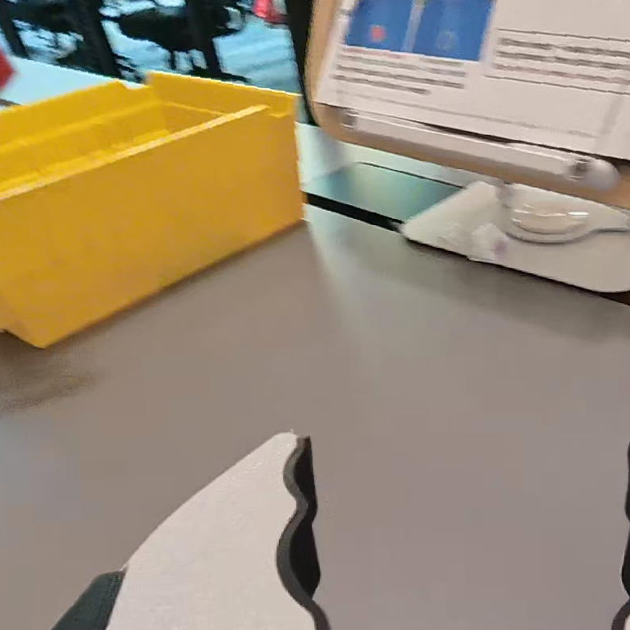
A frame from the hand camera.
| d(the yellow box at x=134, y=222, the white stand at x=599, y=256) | 351 mm. |
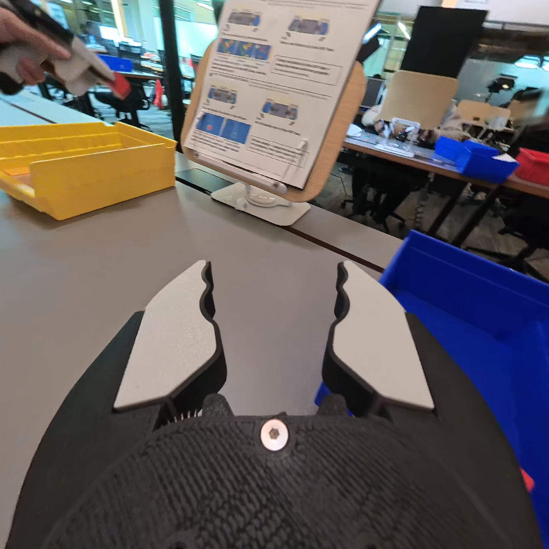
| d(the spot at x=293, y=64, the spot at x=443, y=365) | 514 mm. |
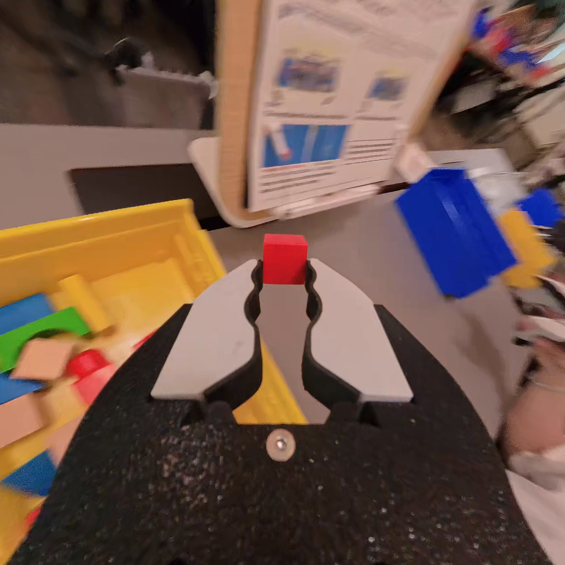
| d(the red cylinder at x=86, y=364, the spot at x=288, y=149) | 275 mm. |
